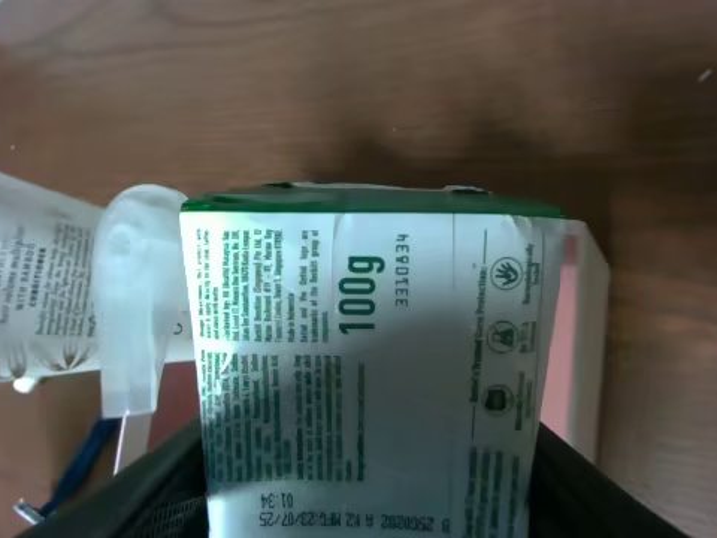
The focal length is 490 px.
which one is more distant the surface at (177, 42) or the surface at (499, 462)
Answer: surface at (177, 42)
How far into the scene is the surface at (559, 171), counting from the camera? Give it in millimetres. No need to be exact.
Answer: 228
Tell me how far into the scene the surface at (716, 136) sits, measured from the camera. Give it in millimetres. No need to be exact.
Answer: 197
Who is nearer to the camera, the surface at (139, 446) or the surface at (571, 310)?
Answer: surface at (571, 310)
